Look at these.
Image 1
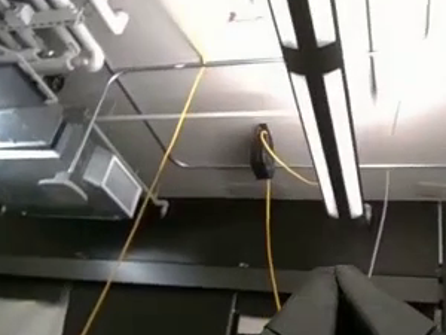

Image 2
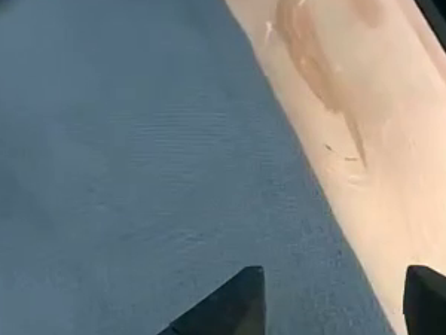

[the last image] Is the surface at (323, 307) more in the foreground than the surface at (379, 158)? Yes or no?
yes
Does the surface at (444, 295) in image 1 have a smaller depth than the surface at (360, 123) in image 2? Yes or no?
no
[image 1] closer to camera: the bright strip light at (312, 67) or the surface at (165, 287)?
the bright strip light at (312, 67)
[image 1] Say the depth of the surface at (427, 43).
~9 feet
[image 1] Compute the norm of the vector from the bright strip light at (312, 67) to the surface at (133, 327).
~10 feet
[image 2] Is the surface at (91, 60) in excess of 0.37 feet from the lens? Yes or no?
yes
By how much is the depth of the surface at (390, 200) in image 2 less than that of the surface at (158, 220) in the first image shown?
15 feet
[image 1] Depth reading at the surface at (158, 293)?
~14 feet
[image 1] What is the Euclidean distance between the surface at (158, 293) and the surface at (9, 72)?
~7 feet
